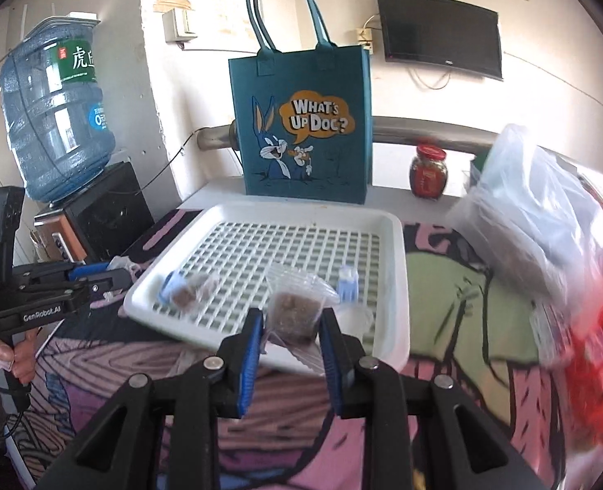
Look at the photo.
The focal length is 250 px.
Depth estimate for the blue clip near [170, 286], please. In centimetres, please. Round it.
About 26 centimetres
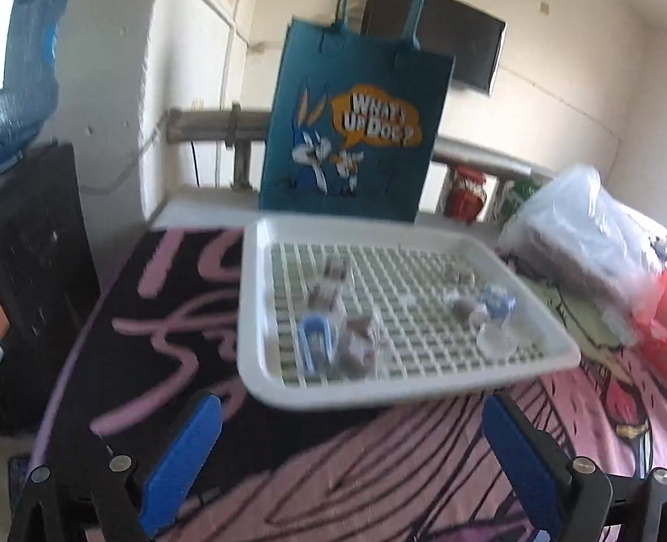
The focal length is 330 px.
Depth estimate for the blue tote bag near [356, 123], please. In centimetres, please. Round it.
About 46 centimetres
